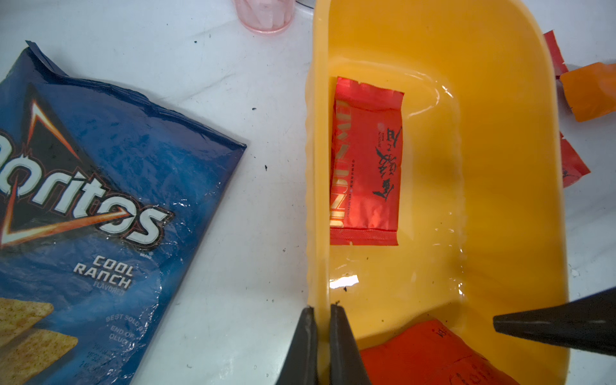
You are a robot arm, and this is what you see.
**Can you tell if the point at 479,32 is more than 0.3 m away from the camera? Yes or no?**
no

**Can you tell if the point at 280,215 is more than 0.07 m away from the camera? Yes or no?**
yes

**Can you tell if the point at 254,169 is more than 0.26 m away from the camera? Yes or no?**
no

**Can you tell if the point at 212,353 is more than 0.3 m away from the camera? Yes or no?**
no

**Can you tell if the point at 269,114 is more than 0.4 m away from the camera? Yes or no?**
no

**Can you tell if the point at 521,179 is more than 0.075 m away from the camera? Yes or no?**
yes

